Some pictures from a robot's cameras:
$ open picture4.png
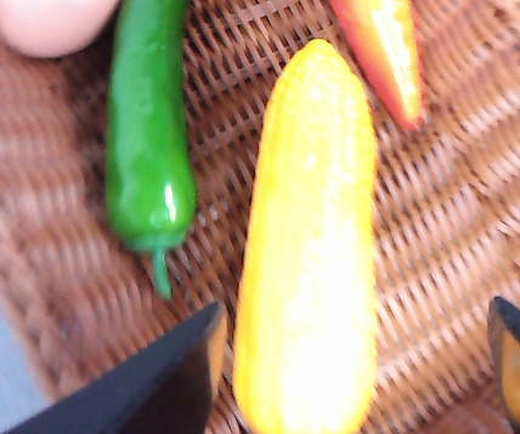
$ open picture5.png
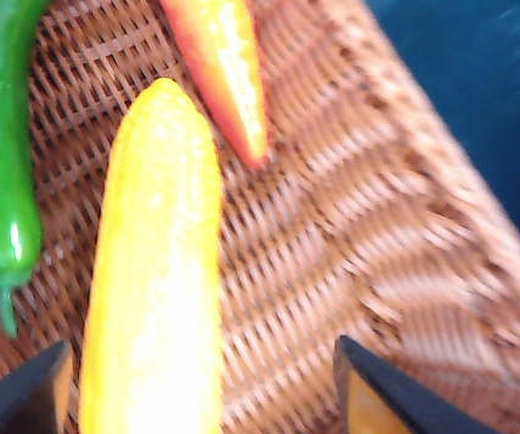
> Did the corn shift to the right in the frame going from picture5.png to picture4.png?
yes
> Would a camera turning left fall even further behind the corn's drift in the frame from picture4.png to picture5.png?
no
